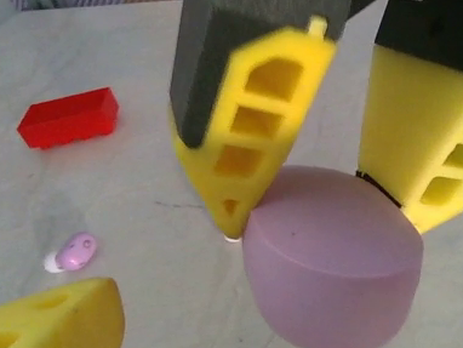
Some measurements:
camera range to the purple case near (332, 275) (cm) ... 10
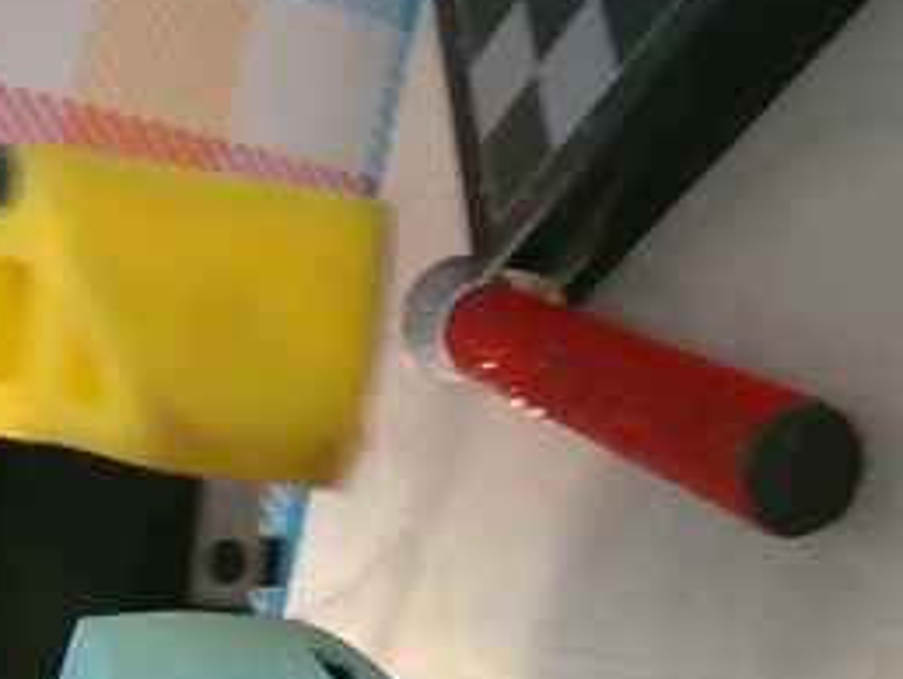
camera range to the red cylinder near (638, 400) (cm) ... 41
